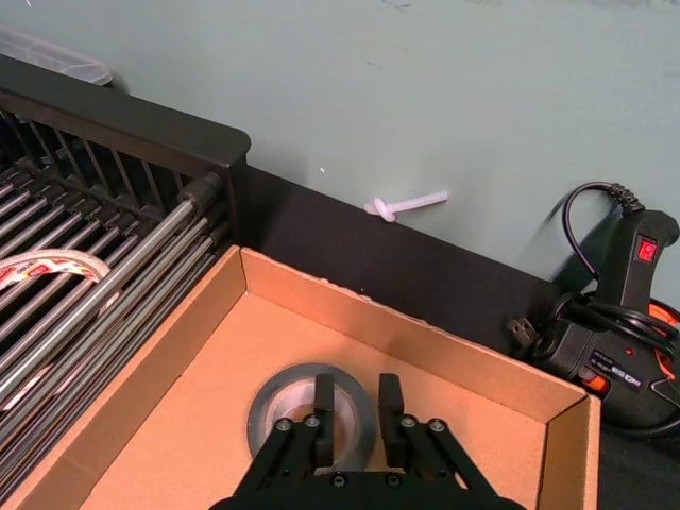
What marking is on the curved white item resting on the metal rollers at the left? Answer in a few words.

Red printed markings

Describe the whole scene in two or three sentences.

A black gripper reaches over an open brown box with a grey ring-shaped roll inside it. To the left are metal rollers in a black frame with a curved white and red item on them, and to the right is a black tool with a red switch and a coiled cord. A small pale pink piece lies near the middle, on the edge between a black surface and a grey-green one.

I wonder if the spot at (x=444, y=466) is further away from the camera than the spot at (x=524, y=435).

no

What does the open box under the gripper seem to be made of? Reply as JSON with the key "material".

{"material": "cardboard"}

